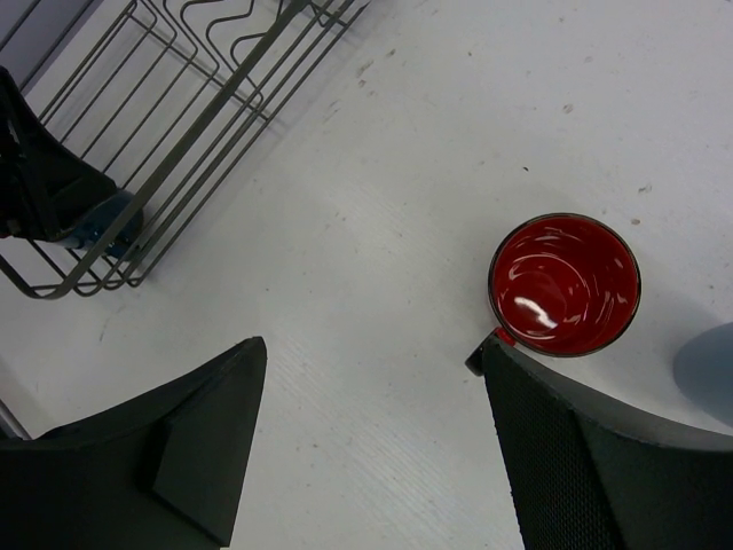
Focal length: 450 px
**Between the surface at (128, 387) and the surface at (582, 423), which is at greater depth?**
surface at (128, 387)

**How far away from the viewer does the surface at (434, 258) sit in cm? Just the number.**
37.3

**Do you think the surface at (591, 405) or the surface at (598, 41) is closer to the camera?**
surface at (591, 405)

